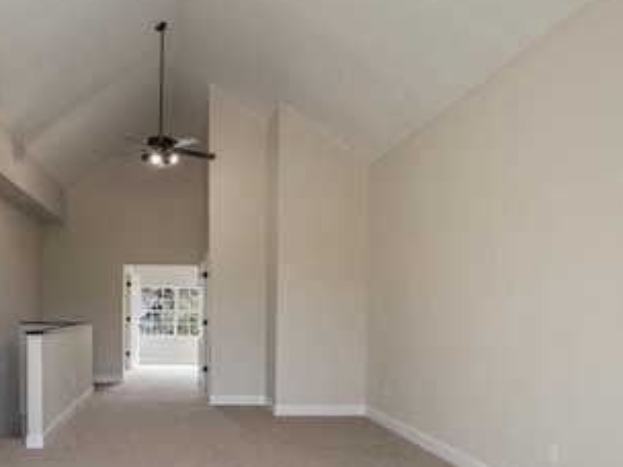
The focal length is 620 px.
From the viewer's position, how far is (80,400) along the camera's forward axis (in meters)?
7.22

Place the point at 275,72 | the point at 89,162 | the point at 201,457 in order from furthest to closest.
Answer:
1. the point at 89,162
2. the point at 275,72
3. the point at 201,457

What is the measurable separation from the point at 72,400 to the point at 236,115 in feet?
13.4

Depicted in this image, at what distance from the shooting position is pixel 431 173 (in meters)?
5.80

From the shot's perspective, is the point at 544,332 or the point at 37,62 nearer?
the point at 544,332

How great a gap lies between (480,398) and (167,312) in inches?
402

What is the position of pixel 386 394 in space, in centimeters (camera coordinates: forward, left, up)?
(656, -74, -170)

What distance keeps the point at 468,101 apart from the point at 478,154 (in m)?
0.46

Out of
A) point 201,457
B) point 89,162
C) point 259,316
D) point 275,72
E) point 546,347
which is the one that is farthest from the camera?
point 89,162

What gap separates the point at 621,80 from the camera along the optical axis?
3.53 meters

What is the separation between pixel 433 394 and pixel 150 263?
20.5 feet

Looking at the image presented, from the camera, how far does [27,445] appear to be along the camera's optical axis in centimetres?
479

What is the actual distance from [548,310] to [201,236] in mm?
7399

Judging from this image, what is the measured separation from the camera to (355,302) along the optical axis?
733 cm

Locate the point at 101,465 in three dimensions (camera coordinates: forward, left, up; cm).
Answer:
(430, 159, -177)

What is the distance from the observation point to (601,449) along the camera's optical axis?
11.1ft

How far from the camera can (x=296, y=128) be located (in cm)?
744

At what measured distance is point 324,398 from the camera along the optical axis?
7.12 meters

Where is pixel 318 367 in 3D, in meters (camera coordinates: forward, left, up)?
(7.13, -0.06, -1.56)

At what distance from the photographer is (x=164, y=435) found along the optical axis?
5.61 m

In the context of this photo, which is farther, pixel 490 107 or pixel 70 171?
pixel 70 171

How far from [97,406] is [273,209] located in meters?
3.28
